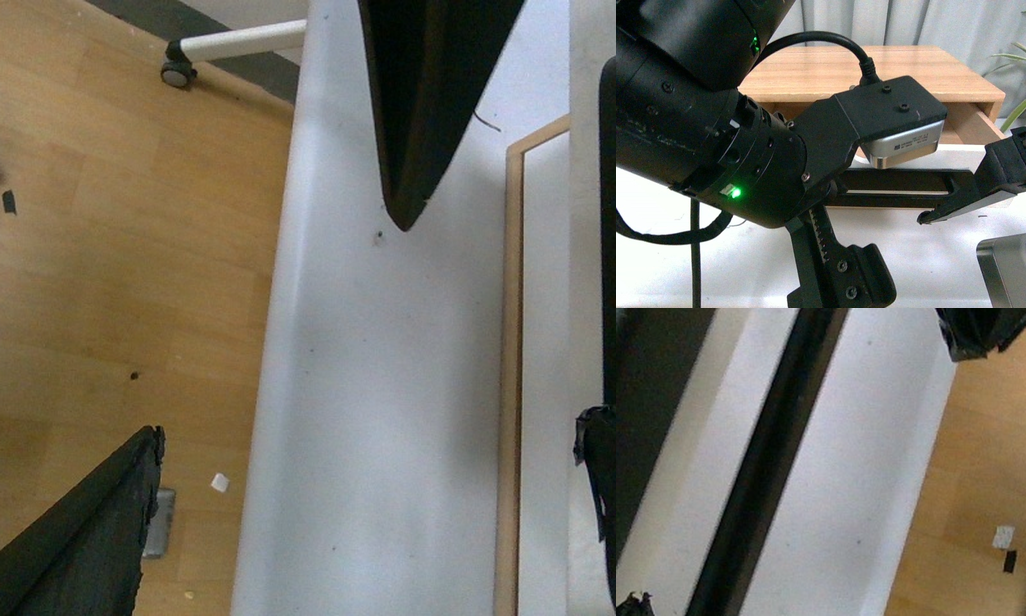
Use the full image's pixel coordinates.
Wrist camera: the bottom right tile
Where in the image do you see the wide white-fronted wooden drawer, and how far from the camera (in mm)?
[844,535], 258 mm

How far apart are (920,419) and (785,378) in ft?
0.540

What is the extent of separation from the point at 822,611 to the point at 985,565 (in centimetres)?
76.5

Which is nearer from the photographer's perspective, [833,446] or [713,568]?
[713,568]

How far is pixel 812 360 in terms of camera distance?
11.2cm

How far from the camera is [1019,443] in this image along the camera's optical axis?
0.980 meters

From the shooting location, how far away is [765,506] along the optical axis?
10.7cm

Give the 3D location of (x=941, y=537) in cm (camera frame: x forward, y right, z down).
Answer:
(97.5, 21.3, 13.5)

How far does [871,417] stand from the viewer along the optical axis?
0.267m

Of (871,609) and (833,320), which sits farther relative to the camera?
(871,609)

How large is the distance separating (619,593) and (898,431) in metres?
0.177

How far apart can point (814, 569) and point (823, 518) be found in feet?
0.080

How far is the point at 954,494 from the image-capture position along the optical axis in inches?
38.72

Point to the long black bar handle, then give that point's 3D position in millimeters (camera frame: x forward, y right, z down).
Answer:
(808, 326), at (112, -2, -27)

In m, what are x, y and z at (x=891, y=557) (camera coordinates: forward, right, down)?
(0.256, 0.033, 0.045)

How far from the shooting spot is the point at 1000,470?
0.978m

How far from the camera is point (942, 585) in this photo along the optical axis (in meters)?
0.960

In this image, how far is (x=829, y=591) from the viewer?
25.4 centimetres
